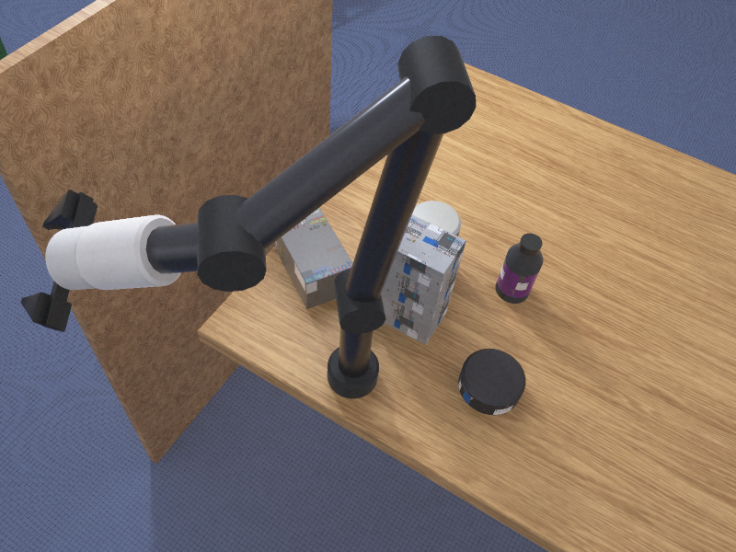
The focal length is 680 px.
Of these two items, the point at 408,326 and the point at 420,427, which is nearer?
the point at 420,427

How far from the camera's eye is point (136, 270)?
0.546m

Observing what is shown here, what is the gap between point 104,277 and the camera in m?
0.566

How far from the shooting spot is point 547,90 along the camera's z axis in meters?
2.714

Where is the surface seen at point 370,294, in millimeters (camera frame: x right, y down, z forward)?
(2, 20, 727)

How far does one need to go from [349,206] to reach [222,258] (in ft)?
1.996

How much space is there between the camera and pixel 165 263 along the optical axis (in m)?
0.545

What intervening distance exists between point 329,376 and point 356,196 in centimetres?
34.8

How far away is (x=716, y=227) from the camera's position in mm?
1120

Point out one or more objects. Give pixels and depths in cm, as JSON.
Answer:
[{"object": "can", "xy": [491, 381], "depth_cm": 88.6}, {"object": "box", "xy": [421, 279], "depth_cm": 84.8}, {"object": "bottle", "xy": [520, 270], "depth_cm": 94.1}]

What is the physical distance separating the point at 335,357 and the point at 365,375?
0.156 ft

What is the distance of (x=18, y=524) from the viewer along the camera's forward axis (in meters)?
1.619

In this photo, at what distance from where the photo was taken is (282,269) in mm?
1016

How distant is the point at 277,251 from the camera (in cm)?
102.6

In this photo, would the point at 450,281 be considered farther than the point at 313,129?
No

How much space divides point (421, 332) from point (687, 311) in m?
0.412

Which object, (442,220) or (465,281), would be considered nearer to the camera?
(442,220)

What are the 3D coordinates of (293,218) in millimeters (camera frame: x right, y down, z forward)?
(-58, -44, 523)
